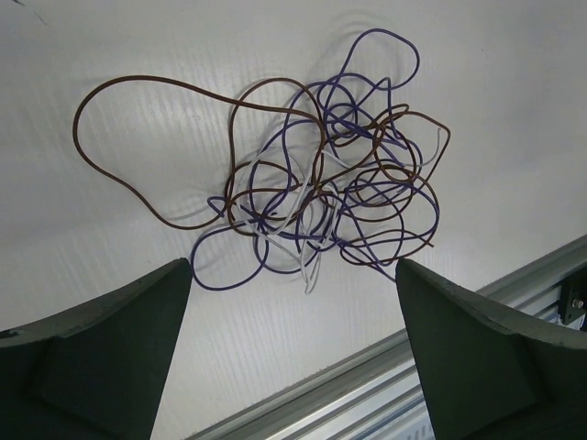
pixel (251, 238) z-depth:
230 millimeters
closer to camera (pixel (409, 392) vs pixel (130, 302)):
Pixel (130, 302)
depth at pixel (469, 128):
291 millimeters
